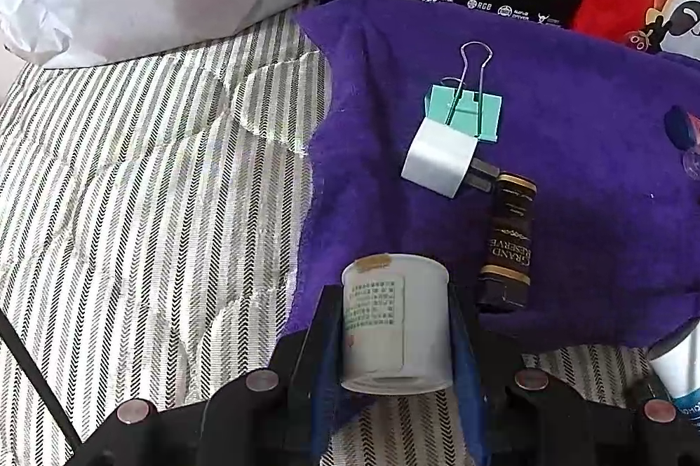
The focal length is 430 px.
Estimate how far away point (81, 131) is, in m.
0.203
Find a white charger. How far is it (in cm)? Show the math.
Pixel: (442, 158)
Edges: (439, 193), (465, 134)
Size in the image = √((465 - 439)² + (193 - 134)²) = 64 px
Physical size ≈ 3.1 cm
Distance from the camera = focal length · physical size / size in the image = 430 · 3.1 / 64 = 20.8 cm
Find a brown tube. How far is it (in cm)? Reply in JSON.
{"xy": [509, 238], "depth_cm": 19.3}
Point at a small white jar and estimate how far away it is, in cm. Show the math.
Pixel: (393, 321)
Edges: (343, 325), (449, 325)
Size in the image = 449 - 343 = 106 px
Physical size ≈ 2.6 cm
Distance from the camera = focal length · physical size / size in the image = 430 · 2.6 / 106 = 10.5 cm
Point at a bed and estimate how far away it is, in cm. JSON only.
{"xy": [120, 193], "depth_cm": 18.7}
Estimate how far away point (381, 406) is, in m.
0.157
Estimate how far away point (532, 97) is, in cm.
27.6
